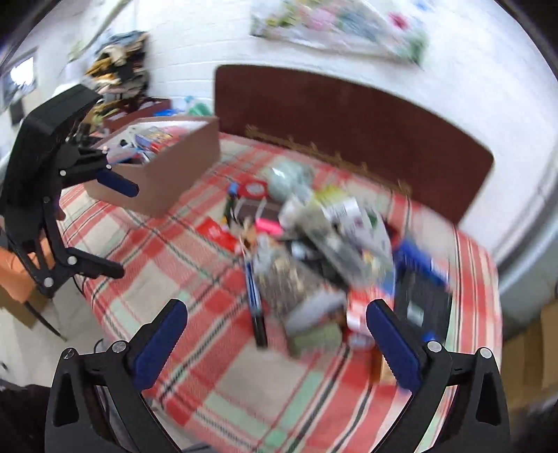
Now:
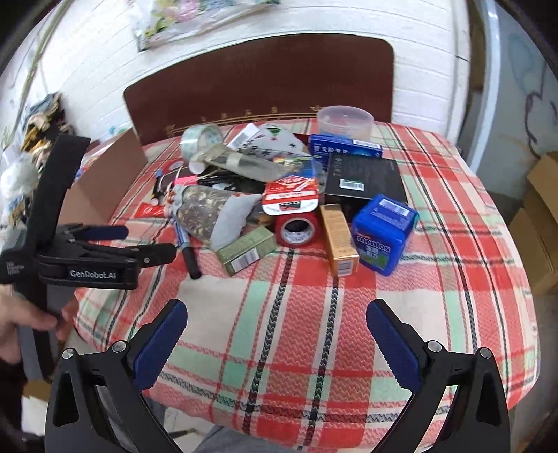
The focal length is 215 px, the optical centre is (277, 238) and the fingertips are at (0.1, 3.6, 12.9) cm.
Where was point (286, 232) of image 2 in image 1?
[352, 338]
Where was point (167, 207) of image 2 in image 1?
[242, 248]
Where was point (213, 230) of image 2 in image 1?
[295, 315]
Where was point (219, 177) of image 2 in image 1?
[304, 241]
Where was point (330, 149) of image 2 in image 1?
[411, 262]
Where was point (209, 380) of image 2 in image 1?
[253, 436]
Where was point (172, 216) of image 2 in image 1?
[244, 260]
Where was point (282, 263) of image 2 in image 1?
[337, 362]
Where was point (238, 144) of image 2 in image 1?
[335, 216]
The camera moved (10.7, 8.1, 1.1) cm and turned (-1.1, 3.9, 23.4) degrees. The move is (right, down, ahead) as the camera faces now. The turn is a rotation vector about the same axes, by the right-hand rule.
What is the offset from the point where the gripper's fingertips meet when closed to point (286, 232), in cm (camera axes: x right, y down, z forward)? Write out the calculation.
Match in image 1: (352, 338)
Lens distortion: too large to triangulate
Depth ~ 23.1 cm
Right of the camera = (x - centre x) * depth / focal length = (286 - 277) * 23.1 / 215 = 1.0 cm
Down from the camera = (y - centre y) * depth / focal length = (232 - 238) * 23.1 / 215 = -0.6 cm
Offset = (right, down, depth) - fingertips = (1.0, -0.6, 23.1) - (0.1, 3.6, 12.9) = (0.9, -4.2, 10.2) cm
If I closed now, would that point be between the fingertips? no
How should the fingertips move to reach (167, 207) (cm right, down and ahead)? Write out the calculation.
Match in image 1: (242, 248)
Lens distortion: too large to triangulate
Depth ~ 30.7 cm
Right of the camera ~ -17.5 cm
Down from the camera ~ -4.9 cm
Offset = (right, down, depth) - fingertips = (-17.5, -4.9, 30.7) - (0.1, 3.6, 12.9) = (-17.6, -8.5, 17.8) cm
If I closed now, would that point be between the fingertips? no
